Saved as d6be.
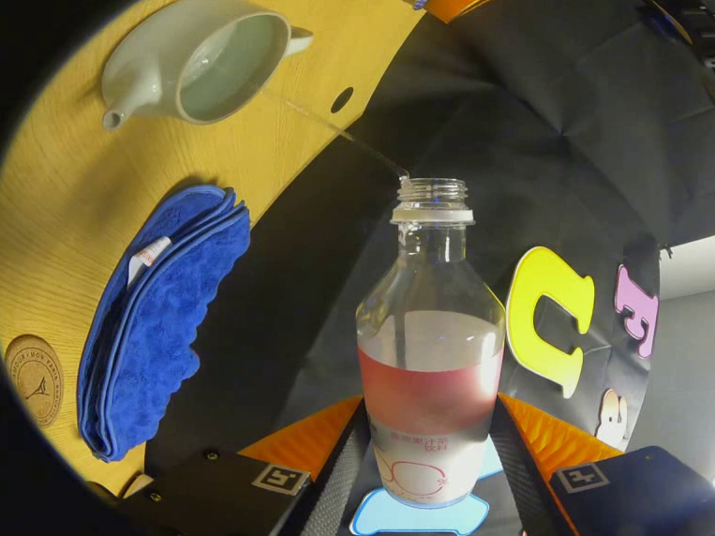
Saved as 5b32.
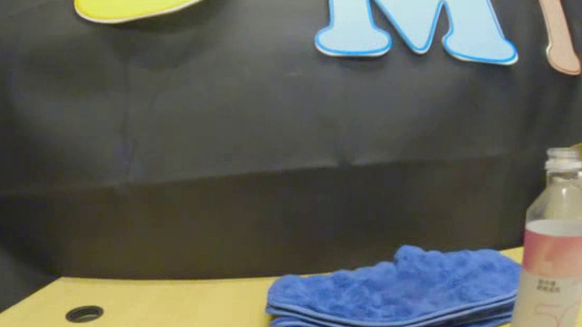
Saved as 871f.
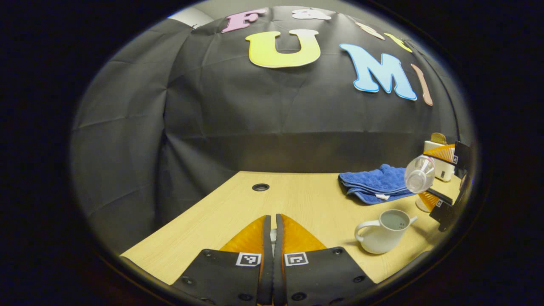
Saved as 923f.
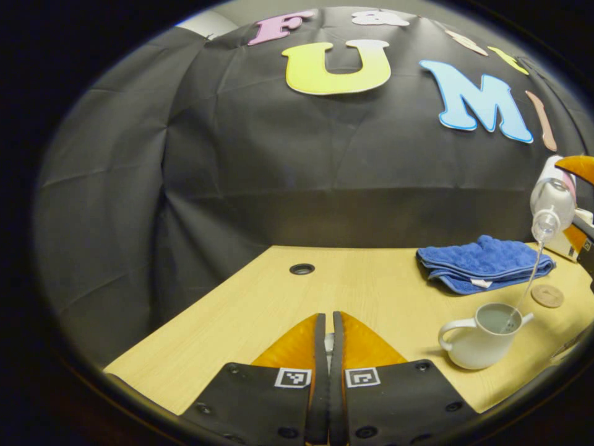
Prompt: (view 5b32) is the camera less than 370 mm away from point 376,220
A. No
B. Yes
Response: A

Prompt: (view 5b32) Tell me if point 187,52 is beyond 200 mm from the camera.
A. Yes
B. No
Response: A

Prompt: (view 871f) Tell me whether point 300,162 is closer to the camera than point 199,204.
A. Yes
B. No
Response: B

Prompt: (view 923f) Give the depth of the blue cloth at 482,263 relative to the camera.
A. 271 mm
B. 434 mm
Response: A

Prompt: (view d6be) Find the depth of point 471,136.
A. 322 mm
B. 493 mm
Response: B

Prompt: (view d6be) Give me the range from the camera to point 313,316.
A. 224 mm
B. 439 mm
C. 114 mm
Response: B

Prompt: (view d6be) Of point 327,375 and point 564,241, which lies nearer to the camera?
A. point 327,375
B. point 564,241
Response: A

